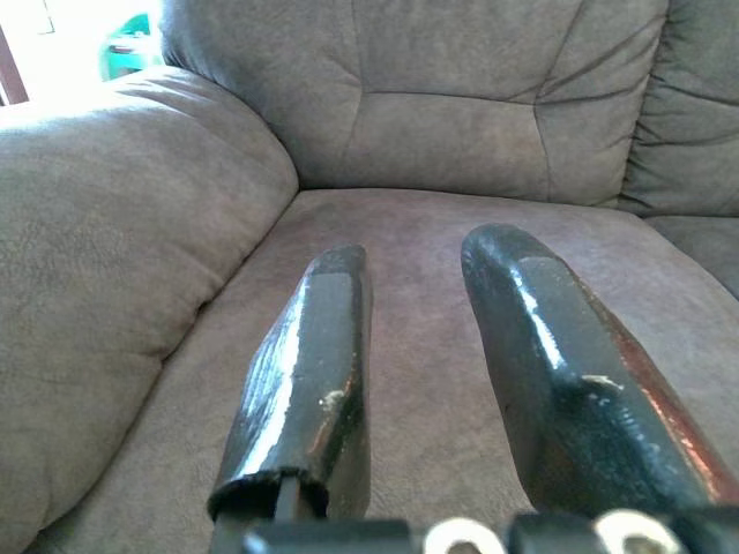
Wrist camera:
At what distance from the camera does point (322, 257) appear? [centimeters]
I'd estimate 8.6 centimeters.
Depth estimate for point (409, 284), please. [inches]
Around 15.9 inches.
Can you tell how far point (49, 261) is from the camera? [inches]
It's roughly 10.9 inches from the lens.
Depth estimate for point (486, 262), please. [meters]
The depth is 0.086 meters.
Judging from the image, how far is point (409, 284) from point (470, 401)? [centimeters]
It's about 12.8 centimeters.
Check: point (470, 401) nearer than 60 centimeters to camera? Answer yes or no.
Yes
